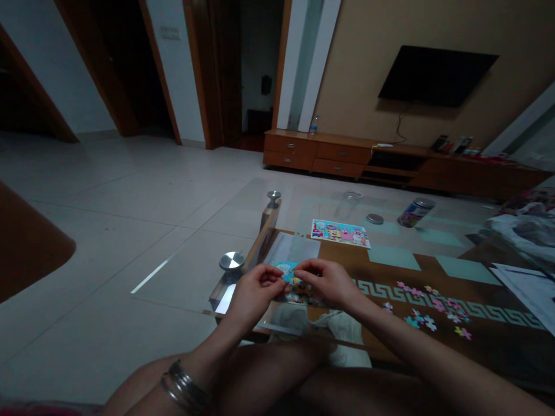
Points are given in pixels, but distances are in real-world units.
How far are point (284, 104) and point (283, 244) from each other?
172.4 centimetres

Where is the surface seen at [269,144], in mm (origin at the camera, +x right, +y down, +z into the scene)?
(-67, -740, 1590)

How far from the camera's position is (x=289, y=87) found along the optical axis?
154.4 centimetres

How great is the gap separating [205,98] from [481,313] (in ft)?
8.530

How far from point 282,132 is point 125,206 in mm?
1473

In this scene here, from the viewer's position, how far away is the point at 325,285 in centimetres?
26.3

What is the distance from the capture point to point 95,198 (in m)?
1.165

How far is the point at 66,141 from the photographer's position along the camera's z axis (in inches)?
65.47

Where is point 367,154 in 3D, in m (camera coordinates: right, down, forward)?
(0.821, -0.649, 1.588)

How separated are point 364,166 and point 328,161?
34.8cm

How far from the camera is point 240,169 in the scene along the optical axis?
1.816 metres

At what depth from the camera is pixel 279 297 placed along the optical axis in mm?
317

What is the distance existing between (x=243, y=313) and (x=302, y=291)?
0.464 feet

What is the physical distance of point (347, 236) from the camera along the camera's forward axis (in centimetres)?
48.6

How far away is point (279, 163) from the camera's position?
5.456 feet

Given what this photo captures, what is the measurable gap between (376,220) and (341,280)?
399 mm

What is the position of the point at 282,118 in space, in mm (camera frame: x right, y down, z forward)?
(57, -1132, 1703)

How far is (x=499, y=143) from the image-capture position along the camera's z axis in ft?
4.883
